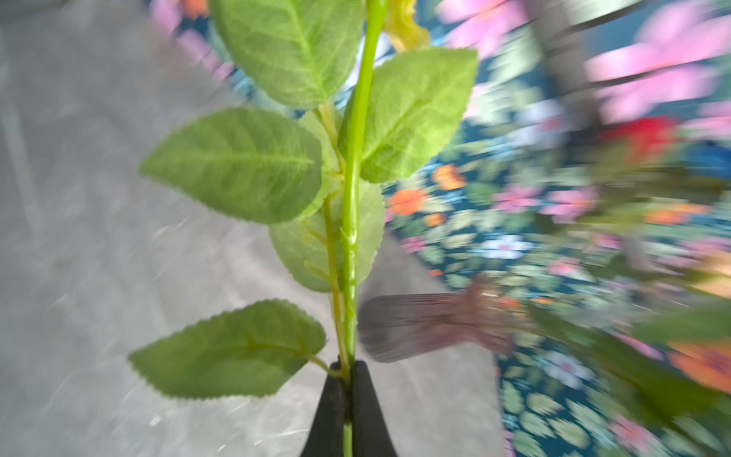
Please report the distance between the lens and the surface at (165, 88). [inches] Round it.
14 inches.
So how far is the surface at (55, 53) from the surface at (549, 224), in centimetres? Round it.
80 centimetres.
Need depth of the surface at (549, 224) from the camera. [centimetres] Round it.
54 centimetres.
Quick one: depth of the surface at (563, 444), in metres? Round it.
0.65 metres.
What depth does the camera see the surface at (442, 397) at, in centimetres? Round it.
55 centimetres.
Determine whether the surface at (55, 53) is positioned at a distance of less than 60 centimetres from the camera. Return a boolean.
True
